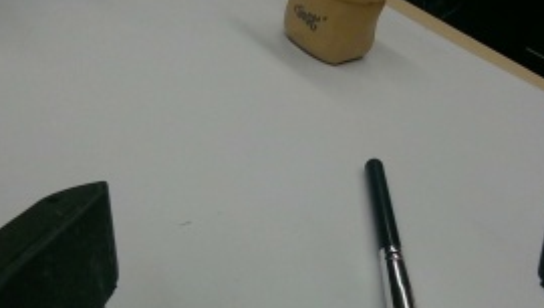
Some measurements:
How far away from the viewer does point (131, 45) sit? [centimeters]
Around 35.4 centimeters.
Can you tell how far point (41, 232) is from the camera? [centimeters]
About 7.0 centimeters from the camera.
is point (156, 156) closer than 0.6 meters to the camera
yes
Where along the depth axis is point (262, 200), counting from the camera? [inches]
It's roughly 9.8 inches from the lens.
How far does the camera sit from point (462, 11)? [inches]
It's 78.0 inches away.
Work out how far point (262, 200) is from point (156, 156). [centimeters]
Approximately 7.0 centimeters.
